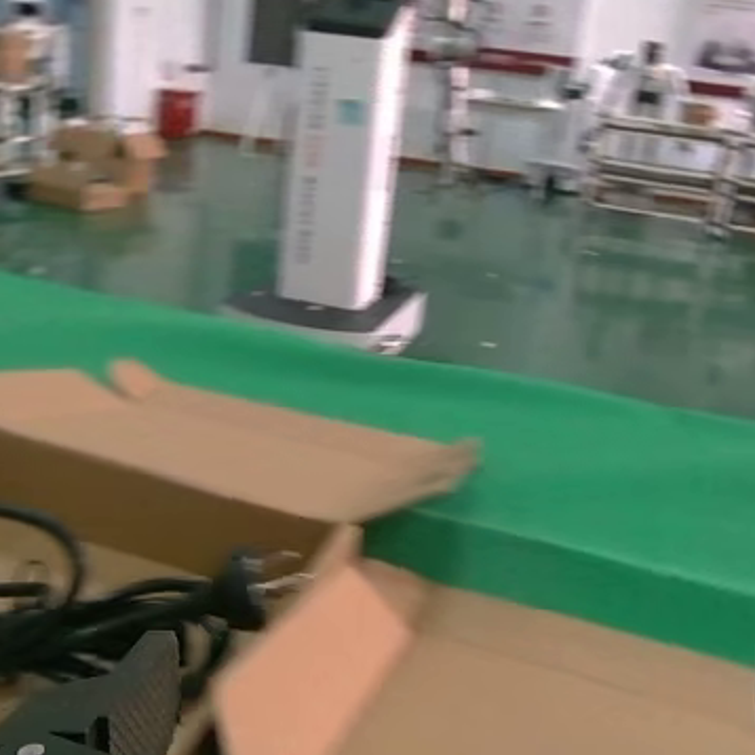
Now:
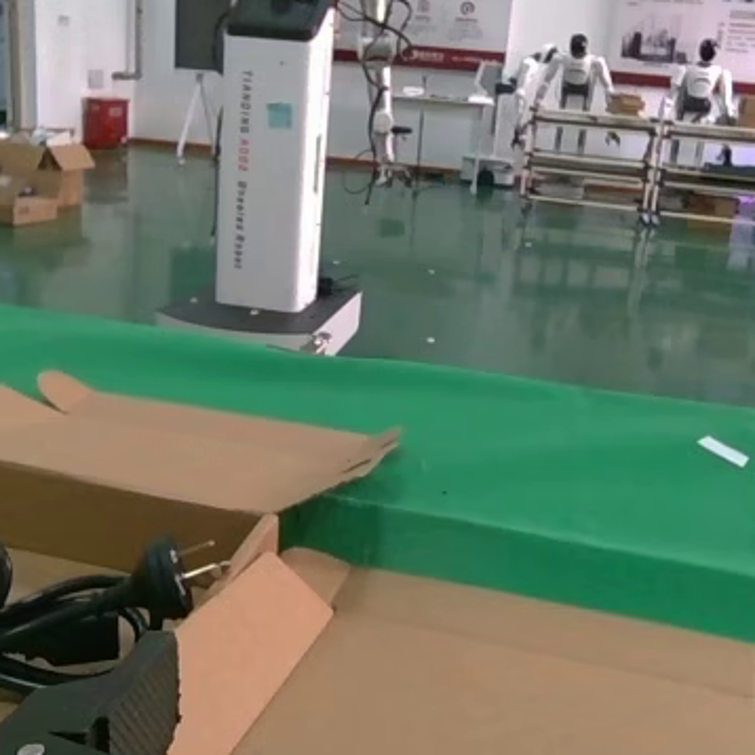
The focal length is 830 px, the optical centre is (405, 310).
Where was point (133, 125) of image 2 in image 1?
[205, 117]
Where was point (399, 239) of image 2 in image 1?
[461, 241]
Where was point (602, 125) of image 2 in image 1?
[673, 134]
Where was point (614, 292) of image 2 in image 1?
[677, 305]
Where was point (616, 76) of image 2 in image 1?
[691, 85]
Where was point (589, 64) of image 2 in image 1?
[663, 72]
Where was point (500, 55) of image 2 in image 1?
[571, 60]
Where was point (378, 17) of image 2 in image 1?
[452, 18]
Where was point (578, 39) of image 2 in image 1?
[653, 46]
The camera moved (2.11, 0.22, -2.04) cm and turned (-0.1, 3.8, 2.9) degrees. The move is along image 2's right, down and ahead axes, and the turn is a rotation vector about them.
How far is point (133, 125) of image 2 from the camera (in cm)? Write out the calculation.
In image 1: (205, 117)
Lens distortion: small
Without the rotation = (205, 117) rotated by (0.1, -3.8, -2.9) degrees = (136, 124)
Parallax in x = 136 - 133 = 3 px, too small to triangulate
Depth: about 694.4 cm
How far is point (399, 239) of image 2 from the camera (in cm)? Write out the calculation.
In image 1: (461, 241)
Lens distortion: small
Without the rotation = (461, 241) rotated by (0.1, -3.8, -2.9) degrees = (402, 238)
Parallax in x = 402 - 399 = 3 px, too small to triangulate
Depth: about 484.3 cm
